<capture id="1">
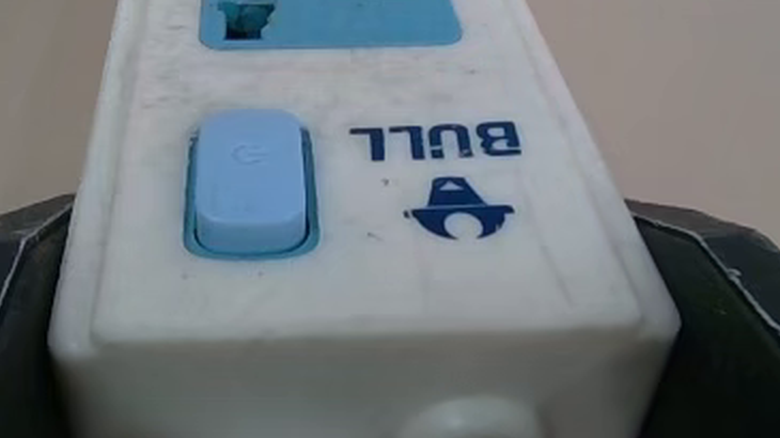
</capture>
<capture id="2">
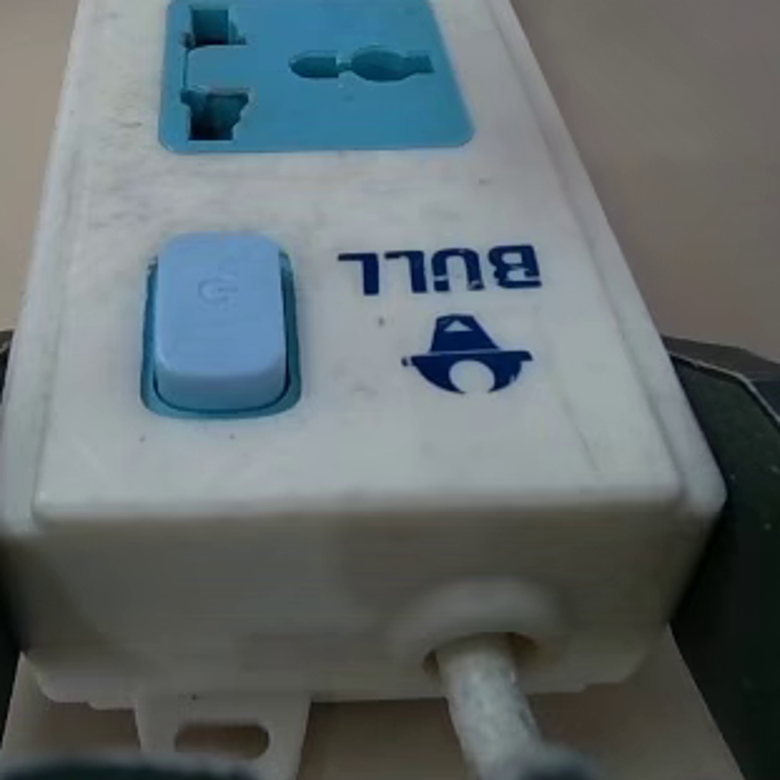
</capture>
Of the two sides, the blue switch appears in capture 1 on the left.
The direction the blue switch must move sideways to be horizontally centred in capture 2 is right.
